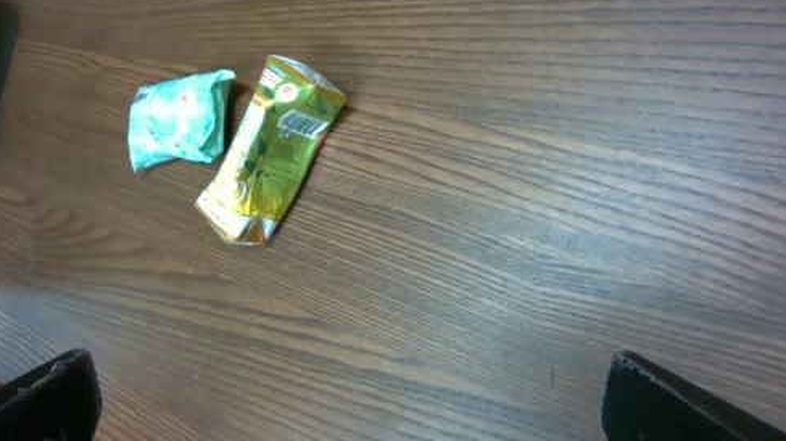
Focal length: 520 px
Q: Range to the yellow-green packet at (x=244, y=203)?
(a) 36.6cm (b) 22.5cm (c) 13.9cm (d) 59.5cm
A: a
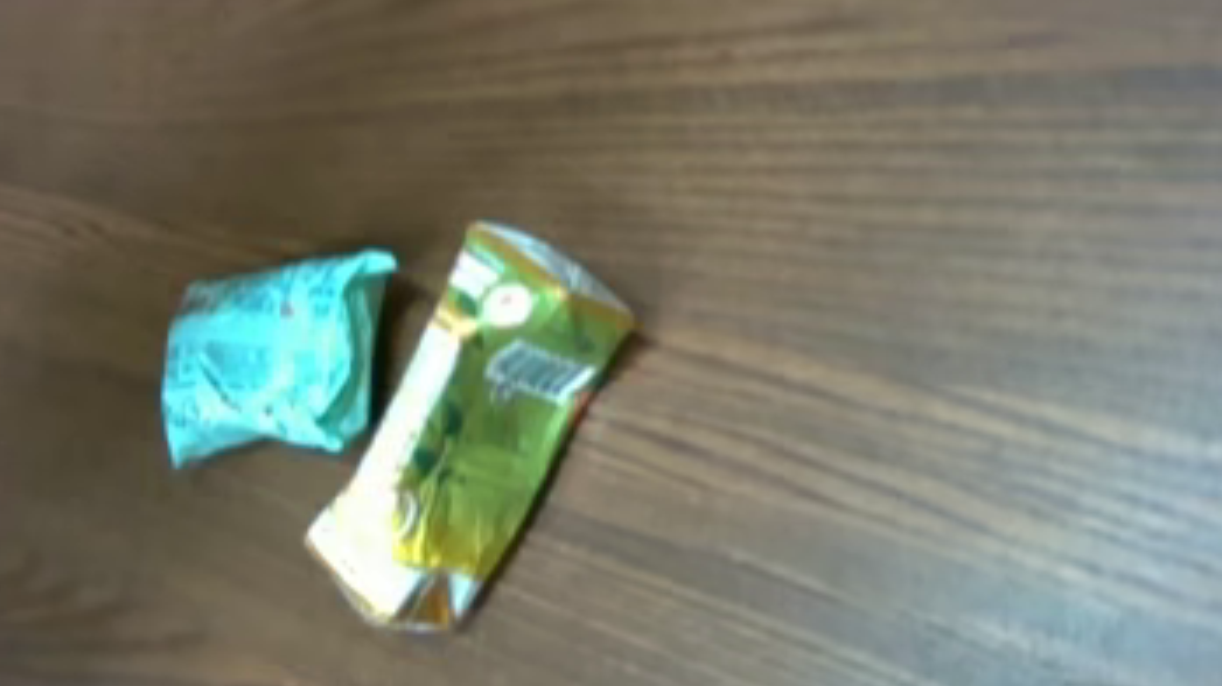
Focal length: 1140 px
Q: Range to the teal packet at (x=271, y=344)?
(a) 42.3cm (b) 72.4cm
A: a
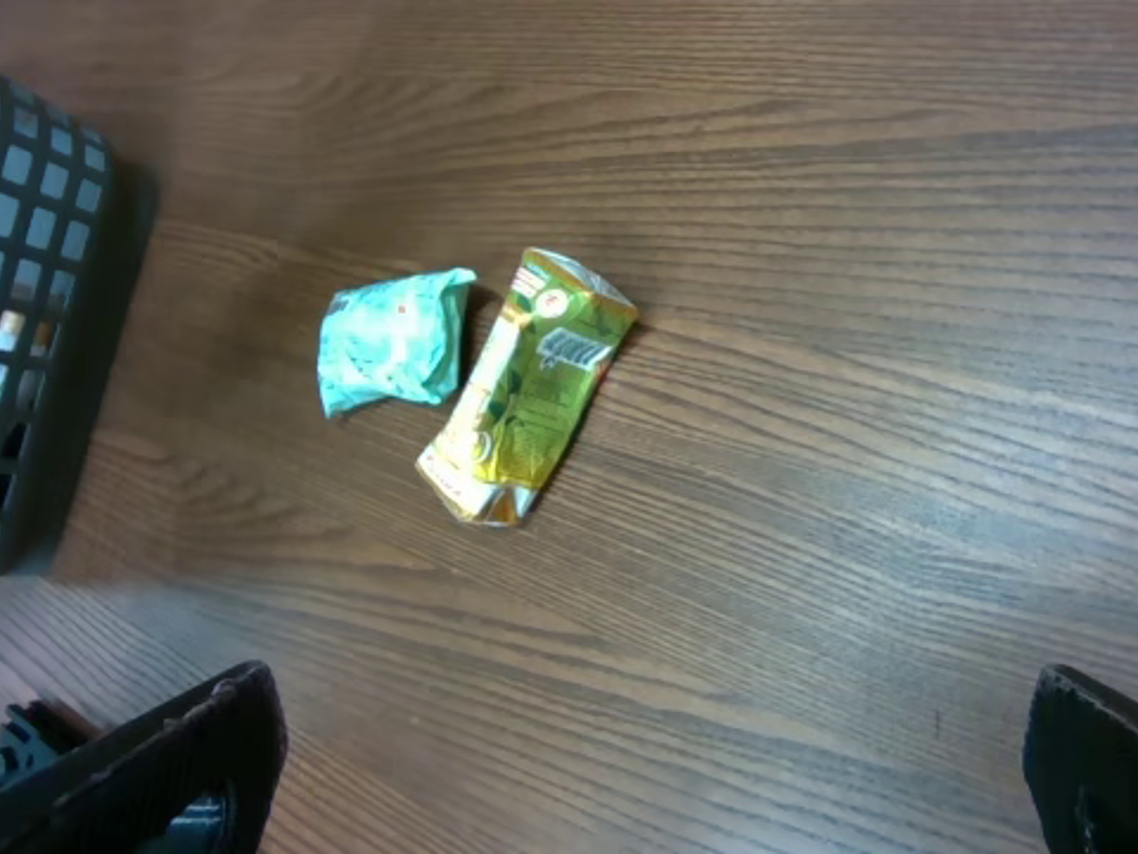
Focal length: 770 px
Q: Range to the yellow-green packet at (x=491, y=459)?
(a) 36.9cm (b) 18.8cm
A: a
